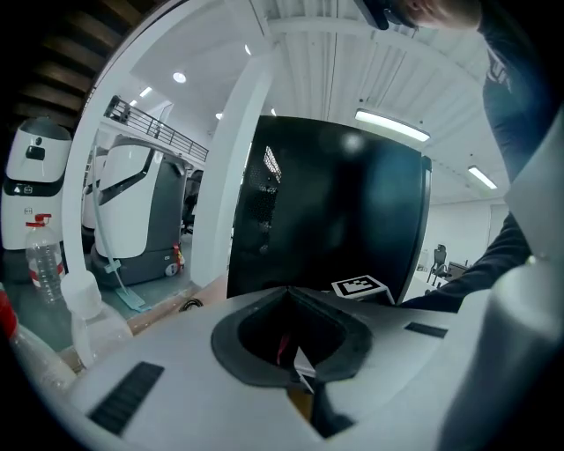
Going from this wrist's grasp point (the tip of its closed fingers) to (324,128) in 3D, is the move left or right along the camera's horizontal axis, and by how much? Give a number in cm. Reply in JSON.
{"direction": "right", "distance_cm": 6.7}

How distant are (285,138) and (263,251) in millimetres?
214

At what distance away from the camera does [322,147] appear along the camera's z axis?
0.217 meters

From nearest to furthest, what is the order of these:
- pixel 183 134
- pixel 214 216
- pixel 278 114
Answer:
pixel 214 216
pixel 278 114
pixel 183 134

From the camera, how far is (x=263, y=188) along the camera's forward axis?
0.234 metres

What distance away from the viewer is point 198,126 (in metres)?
5.146

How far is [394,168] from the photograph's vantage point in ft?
0.667

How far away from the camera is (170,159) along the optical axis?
2.663 feet

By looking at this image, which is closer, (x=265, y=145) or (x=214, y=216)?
(x=265, y=145)

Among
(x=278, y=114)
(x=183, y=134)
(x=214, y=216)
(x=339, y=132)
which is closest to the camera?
(x=339, y=132)

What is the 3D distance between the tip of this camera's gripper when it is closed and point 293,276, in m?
0.138

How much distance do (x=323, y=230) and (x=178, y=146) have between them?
24.626 feet

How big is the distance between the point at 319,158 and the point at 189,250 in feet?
6.870

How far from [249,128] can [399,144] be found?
3.874 feet

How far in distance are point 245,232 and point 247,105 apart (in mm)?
1201

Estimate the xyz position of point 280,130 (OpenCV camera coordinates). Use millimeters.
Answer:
(-8, -172, 224)

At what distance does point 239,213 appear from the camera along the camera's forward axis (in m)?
0.243

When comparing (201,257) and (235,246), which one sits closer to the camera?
(235,246)

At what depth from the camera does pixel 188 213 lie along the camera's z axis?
181.8cm

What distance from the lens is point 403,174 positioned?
0.202m

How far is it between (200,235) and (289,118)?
108.4 centimetres

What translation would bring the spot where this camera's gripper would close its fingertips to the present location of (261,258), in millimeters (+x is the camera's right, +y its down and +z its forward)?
(-52, 17, 133)

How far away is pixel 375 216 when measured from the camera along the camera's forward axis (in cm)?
21.6

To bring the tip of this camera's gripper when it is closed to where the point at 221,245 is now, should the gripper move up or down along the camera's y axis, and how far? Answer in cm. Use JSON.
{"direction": "down", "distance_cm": 14.9}

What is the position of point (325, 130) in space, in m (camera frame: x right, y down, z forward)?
(0.076, -0.169, 0.214)

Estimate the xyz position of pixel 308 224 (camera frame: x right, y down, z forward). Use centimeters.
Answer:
(4.2, 0.5, 23.0)

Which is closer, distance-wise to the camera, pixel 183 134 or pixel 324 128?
pixel 324 128
